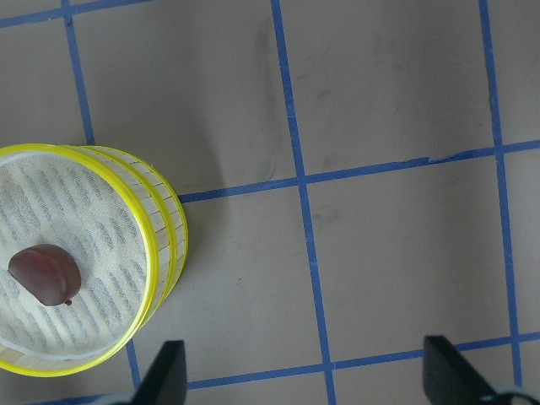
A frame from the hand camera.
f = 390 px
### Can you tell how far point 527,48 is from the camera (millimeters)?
446 mm

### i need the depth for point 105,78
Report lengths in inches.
17.9 in

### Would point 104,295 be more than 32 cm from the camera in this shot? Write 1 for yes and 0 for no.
1

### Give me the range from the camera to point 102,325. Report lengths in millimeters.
398 mm

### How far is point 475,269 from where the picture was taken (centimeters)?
47.5 cm

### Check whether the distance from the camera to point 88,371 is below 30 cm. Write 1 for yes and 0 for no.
0

